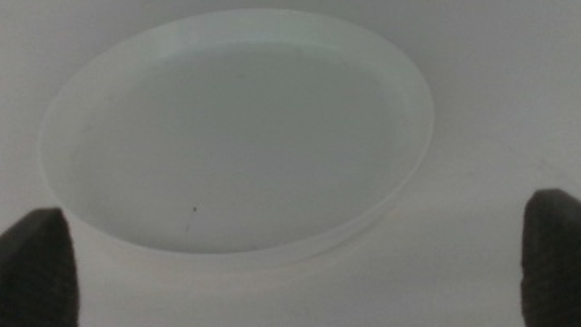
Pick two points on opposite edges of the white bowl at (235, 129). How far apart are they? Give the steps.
Physical size ≈ 18.5 cm
Edges: (53, 101), (420, 162)
Size in the image = √((420 − 53)² + (162 − 101)²) = 372 px
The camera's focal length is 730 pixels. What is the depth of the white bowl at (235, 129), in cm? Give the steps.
Depth = focal length × physical size ÷ size in the image = 730 × 18.5 ÷ 372 = 36.3 cm
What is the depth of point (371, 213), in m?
0.300
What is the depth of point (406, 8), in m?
0.465
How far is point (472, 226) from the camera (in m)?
0.307
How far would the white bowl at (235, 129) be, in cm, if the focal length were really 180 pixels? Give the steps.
Depth = focal length × physical size ÷ size in the image = 180 × 18.5 ÷ 372 = 9.0 cm
